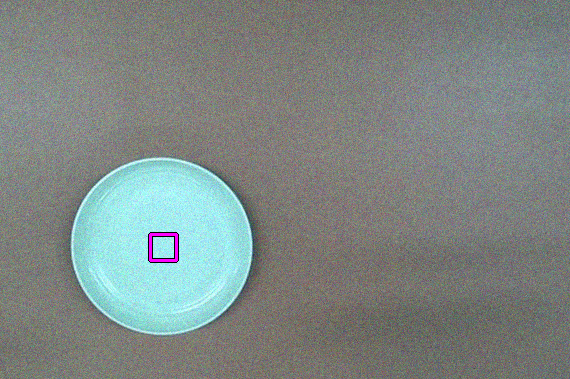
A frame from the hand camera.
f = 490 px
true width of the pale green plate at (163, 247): 200 mm.
